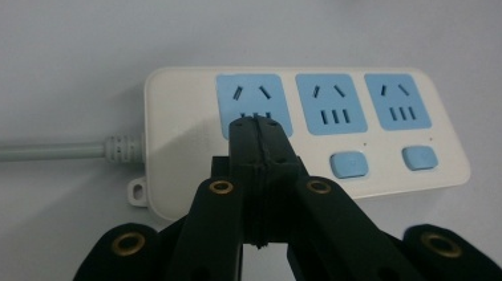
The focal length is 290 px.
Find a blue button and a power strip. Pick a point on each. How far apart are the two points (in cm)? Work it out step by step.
Blue button: pixel (348, 163), depth ≈ 13.5 cm
Power strip: pixel (343, 135), depth ≈ 14.2 cm
Difference across the image ≈ 1.3 cm
Depth difference = 14.2 - 13.5 = 0.7 cm
Total distance = √(difference across the image² + depth difference²) = √(1.3² + 0.7²) = 1.5 cm
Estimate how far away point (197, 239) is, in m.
0.055
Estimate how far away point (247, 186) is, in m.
0.078
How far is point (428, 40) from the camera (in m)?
0.228
